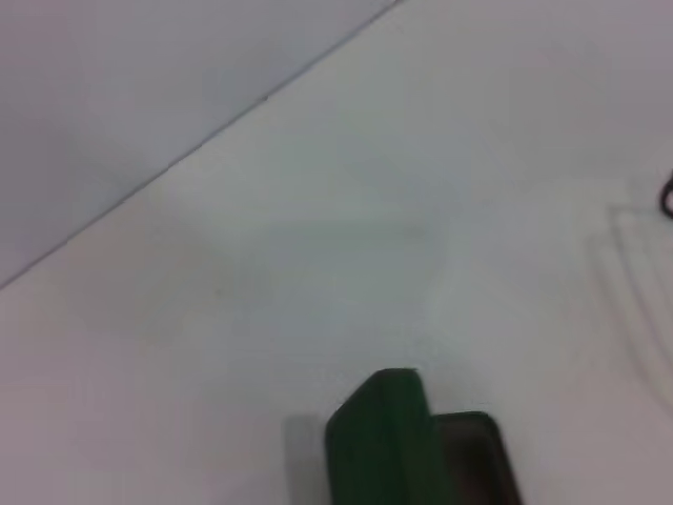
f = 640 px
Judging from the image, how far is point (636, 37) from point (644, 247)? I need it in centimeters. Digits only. 19.8
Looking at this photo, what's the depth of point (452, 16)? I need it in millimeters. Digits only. 467
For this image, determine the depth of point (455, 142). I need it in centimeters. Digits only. 39.8
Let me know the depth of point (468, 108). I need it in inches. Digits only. 16.4
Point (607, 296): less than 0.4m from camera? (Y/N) Y
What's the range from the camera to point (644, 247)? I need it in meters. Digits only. 0.367
